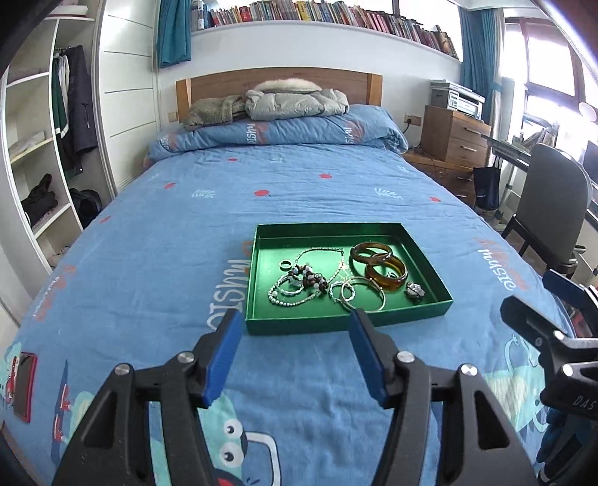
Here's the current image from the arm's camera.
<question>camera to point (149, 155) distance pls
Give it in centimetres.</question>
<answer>Point (149, 155) sits about 109.0 centimetres away.</answer>
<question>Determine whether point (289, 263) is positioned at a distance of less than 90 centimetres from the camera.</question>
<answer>yes</answer>
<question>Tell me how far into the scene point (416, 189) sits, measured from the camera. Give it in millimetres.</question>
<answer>It's 719 millimetres away.</answer>
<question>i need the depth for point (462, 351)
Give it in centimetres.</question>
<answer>It's about 24.4 centimetres away.</answer>
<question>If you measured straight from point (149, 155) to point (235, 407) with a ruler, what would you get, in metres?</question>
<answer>approx 1.419 metres</answer>
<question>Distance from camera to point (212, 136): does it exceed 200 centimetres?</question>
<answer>no</answer>
